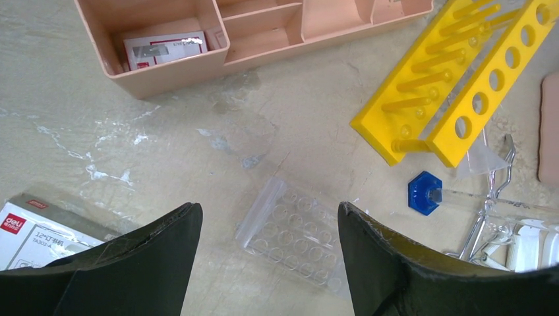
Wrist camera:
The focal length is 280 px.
* **the white box @ (x=152, y=51) ahead of fingertips along the tool axis:** 157 millimeters
* **the white box @ (x=152, y=51) left/right of gripper:** left
* **the yellow rack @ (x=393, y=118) forward distance from tips along the approach axis:** 178 millimeters
